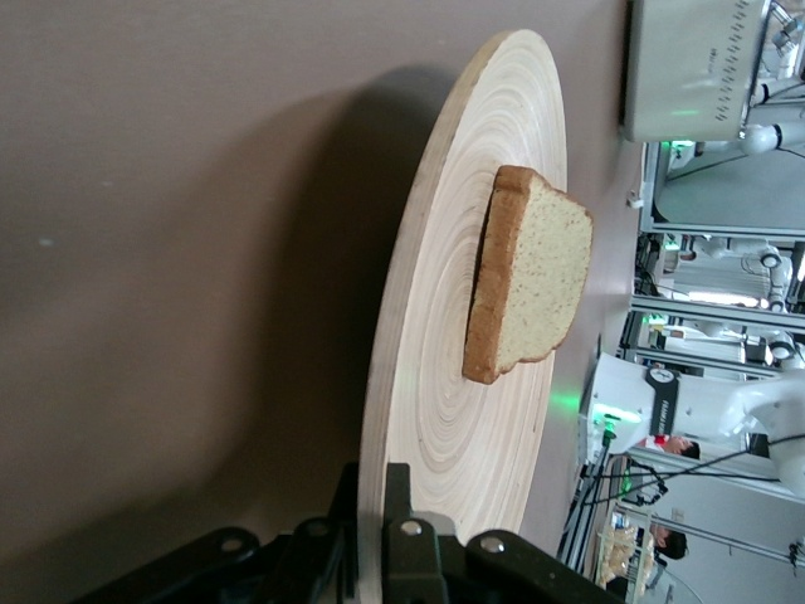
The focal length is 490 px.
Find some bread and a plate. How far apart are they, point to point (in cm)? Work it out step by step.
Bread: at (535, 283), depth ≈ 27.9 cm
Plate: at (478, 415), depth ≈ 29.5 cm
Offset in the image plane ≈ 8.5 cm
Depth offset = 29.5 - 27.9 = 1.6 cm
Straight-line distance = sqrt(offset in the image plane^2 + depth offset^2) = sqrt(8.5^2 + 1.6^2) = 8.6 cm
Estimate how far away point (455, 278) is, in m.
0.23
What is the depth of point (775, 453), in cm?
75.5
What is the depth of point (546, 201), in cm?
26.3
